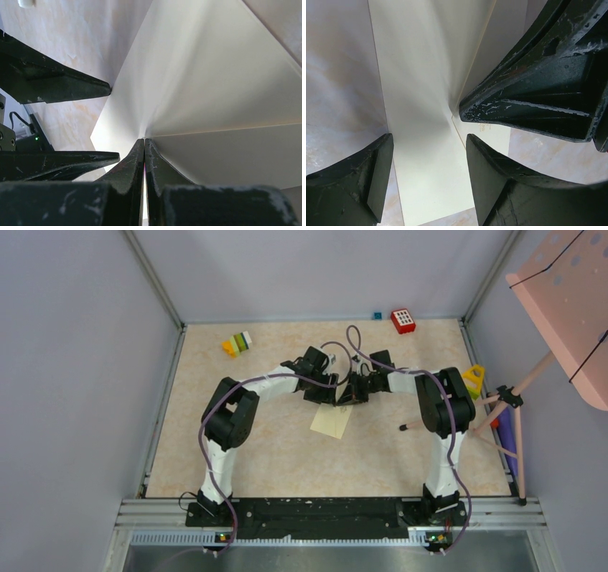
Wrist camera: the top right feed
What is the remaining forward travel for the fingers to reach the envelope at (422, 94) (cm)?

2.3

